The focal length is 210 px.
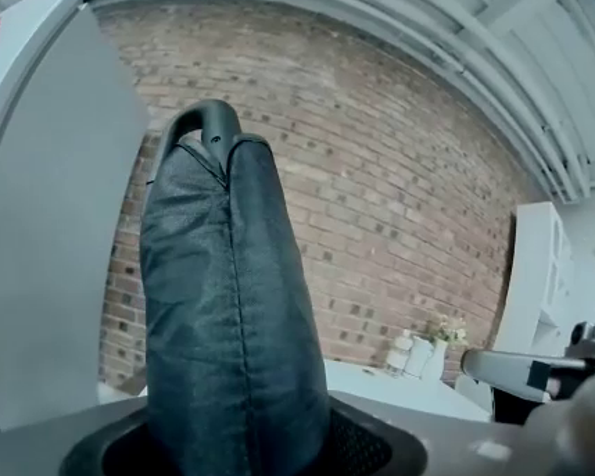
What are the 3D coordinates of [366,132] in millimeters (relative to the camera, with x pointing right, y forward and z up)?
(318, 943, 475)

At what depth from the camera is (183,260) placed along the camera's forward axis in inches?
2.67

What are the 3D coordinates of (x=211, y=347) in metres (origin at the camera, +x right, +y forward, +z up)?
(-0.026, 0.056, -0.034)

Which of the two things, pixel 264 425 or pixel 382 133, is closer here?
pixel 264 425

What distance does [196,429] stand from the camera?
4.5 cm

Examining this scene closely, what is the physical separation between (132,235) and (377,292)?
102.6 centimetres

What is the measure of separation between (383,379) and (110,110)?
1302mm

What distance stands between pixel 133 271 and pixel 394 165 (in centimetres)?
118.8

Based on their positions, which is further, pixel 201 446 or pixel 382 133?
pixel 382 133

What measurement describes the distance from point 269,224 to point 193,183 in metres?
0.038

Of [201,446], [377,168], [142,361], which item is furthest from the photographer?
[377,168]

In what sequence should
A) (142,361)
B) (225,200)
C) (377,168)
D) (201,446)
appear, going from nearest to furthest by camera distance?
(201,446)
(225,200)
(142,361)
(377,168)

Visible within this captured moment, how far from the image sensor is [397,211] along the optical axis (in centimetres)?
94.3

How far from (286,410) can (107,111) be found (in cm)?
74.2

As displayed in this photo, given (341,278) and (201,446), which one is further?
(341,278)

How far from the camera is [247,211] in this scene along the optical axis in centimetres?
8.0

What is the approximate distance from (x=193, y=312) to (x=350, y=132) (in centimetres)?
102.4

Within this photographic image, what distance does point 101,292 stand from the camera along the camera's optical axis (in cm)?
52.2

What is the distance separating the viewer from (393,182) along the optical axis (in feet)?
3.123

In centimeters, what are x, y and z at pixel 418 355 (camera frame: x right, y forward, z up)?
(55.6, 79.9, -48.0)

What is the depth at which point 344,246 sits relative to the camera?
86.0 centimetres

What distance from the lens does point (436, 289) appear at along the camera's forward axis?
0.979 m

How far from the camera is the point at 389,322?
0.889 meters
